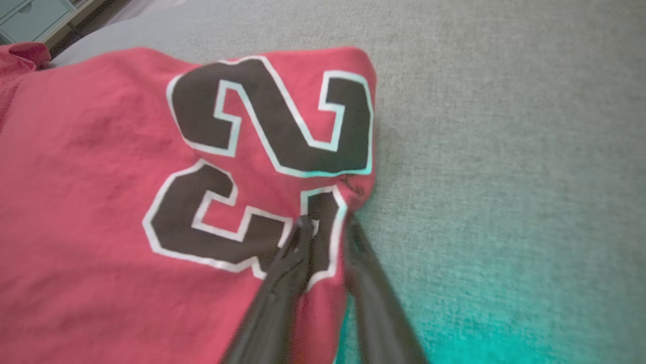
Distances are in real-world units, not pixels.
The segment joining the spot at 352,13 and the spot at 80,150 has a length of 18 centimetres.
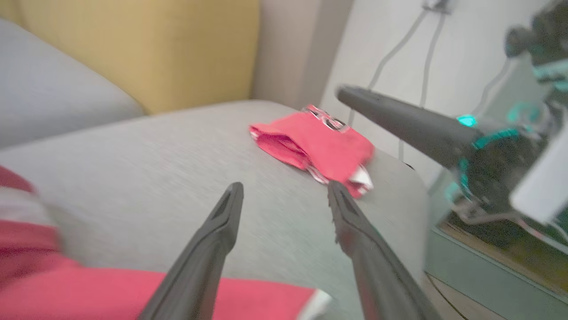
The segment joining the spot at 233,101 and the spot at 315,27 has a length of 33 centimetres.
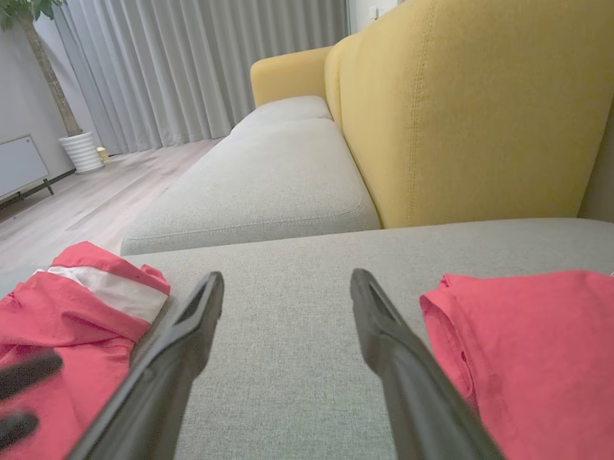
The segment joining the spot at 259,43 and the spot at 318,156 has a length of 312 centimetres.
